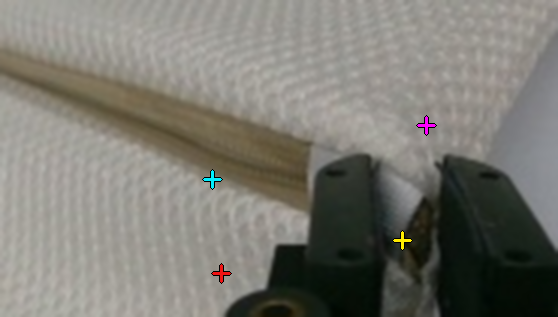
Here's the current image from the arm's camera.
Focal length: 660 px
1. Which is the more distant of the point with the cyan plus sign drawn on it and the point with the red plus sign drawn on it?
point with the cyan plus sign drawn on it
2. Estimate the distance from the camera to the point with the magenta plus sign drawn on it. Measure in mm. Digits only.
110
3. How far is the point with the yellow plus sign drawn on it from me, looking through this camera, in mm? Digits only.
100
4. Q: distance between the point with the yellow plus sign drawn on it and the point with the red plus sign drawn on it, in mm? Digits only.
40
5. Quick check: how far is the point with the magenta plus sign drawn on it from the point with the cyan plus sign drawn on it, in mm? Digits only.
55
